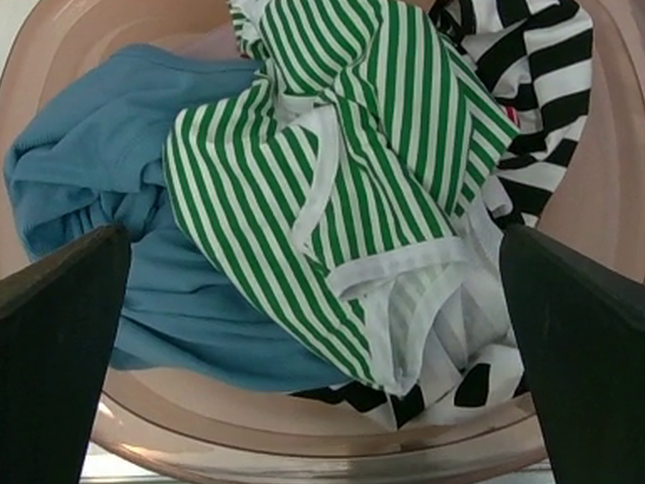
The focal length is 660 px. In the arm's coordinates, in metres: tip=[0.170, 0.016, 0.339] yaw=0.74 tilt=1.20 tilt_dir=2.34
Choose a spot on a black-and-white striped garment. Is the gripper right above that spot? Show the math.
Black-and-white striped garment: pixel (523, 32)
Going straight down, the gripper lands at: (350, 322)
Offset right in the picture ≈ 0.116 m
Offset up in the picture ≈ 0.186 m
Picture right, in the arm's axes = (cos(yaw), sin(yaw)) = (cos(0.74), sin(0.74)) = (0.738, 0.674)
Picture up, in the arm's axes = (-sin(yaw), cos(yaw)) = (-0.674, 0.738)
Move = offset right × picture right + offset up × picture up = 0.116 × (0.738, 0.674) + 0.186 × (-0.674, 0.738) = (-0.040, 0.215) m
Goal = tip + move = (0.170, 0.016) + (-0.040, 0.215) = (0.130, 0.231) m
Length of the move = √((-0.040)² + 0.215²) = 0.219 m
Lined up (within 0.02 m)? 0.219 ≥ 0.02, so no
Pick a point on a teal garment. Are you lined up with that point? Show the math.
Teal garment: pixel (84, 169)
Going straight down, the gripper lands at: (350, 322)
Offset right in the picture ≈ -0.151 m
Offset up in the picture ≈ 0.085 m
Picture right, in the arm's axes = (cos(yaw), sin(yaw)) = (cos(0.74), sin(0.74)) = (0.738, 0.674)
Picture up, in the arm's axes = (-sin(yaw), cos(yaw)) = (-0.674, 0.738)
Move = offset right × picture right + offset up × picture up = -0.151 × (0.738, 0.674) + 0.085 × (-0.674, 0.738) = (-0.169, -0.039) m
Goal = tip + move = (0.170, 0.016) + (-0.169, -0.039) = (0.001, -0.023) m
Length of the move = √((-0.169)² + (-0.039)²) = 0.173 m
Lined up (within 0.02 m)? 0.173 ≥ 0.02, so no
